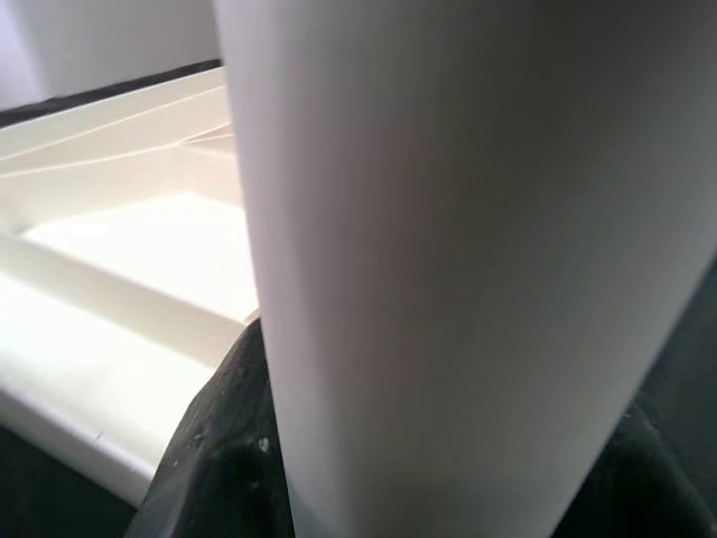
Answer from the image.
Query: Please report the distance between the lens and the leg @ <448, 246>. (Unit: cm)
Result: Around 4.8 centimeters.
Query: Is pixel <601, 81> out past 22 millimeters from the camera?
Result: Yes.
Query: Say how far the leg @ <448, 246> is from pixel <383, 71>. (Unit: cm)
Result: Around 1.9 centimeters.
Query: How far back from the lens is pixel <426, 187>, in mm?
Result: Around 46 millimeters.
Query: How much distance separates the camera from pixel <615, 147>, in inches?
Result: Around 1.7 inches.
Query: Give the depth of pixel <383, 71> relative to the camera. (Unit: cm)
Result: Around 4.3 centimeters.
